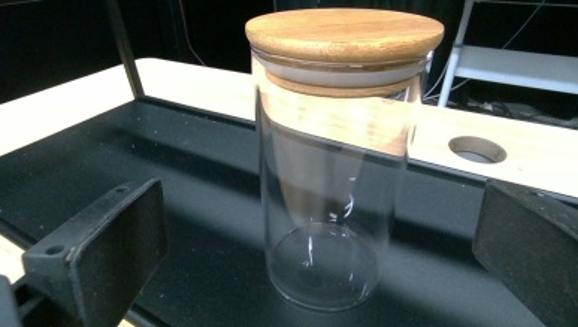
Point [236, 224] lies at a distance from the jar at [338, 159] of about 11.7 cm.
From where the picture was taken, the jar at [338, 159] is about 11.4 cm away.
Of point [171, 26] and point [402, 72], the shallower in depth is point [402, 72].
